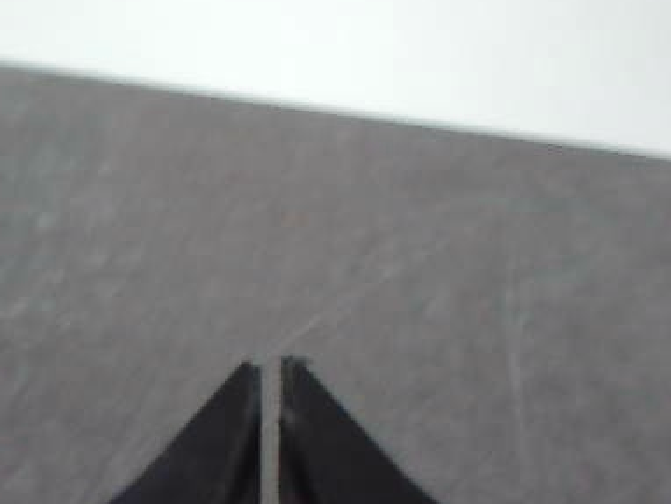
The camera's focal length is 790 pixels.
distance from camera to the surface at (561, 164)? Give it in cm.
71.0
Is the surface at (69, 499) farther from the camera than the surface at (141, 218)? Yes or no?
No.
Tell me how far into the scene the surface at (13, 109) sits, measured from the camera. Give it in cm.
60.4
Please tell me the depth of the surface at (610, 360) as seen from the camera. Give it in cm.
44.5
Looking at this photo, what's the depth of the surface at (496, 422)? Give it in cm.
38.1
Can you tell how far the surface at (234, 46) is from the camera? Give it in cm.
70.0
